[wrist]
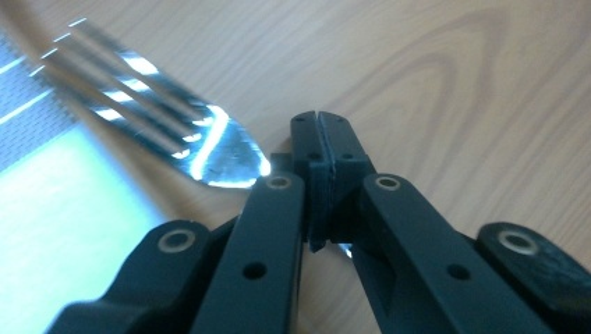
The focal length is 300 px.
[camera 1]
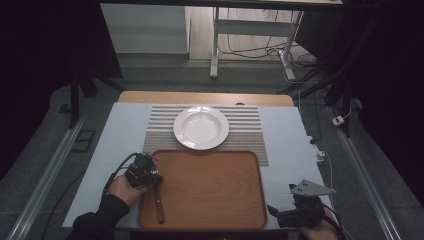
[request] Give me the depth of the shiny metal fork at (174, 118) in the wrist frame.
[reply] about 0.10 m
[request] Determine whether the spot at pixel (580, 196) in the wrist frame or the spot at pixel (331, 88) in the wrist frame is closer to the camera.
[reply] the spot at pixel (331, 88) in the wrist frame
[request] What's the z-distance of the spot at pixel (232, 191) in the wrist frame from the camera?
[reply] about 0.10 m
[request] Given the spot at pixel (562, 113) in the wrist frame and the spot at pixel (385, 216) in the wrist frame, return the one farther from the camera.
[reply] the spot at pixel (562, 113) in the wrist frame
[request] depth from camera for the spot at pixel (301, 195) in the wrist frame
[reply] about 0.07 m
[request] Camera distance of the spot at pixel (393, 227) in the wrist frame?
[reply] about 0.06 m
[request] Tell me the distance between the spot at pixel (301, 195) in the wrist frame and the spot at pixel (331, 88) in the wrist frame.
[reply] about 0.05 m
